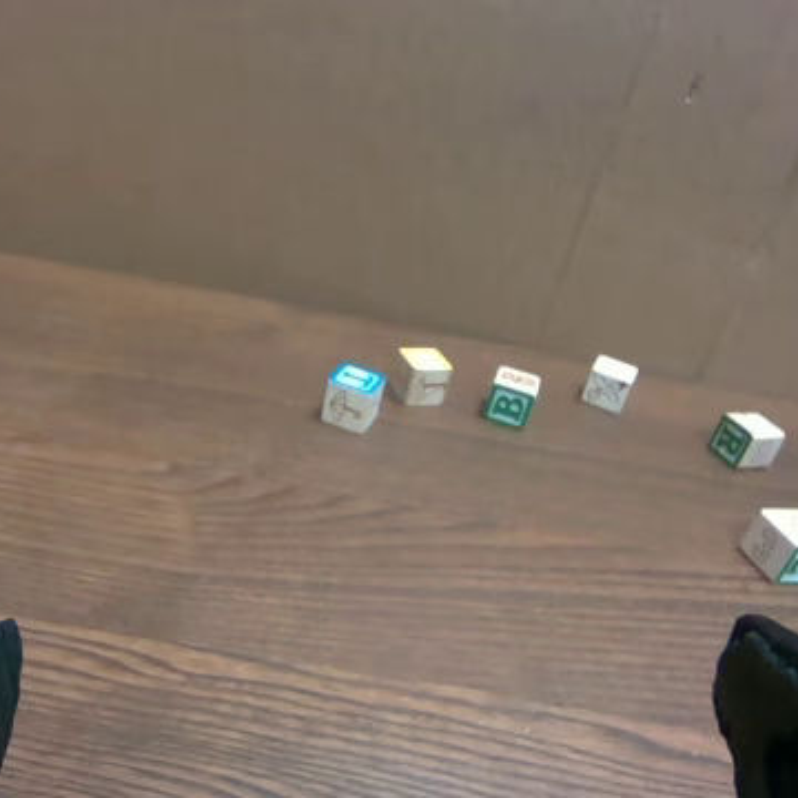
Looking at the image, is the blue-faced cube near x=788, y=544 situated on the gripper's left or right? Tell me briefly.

Right, that's it.

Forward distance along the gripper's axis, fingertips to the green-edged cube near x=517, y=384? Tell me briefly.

14.9 in or so.

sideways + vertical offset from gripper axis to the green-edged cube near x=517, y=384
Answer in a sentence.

Shift 4.8 in right and 5.3 in down.

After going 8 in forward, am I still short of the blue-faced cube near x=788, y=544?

yep

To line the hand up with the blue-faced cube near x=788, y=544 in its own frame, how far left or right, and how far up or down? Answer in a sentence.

It's 9.7 in right and 6.7 in down in the gripper's frame.

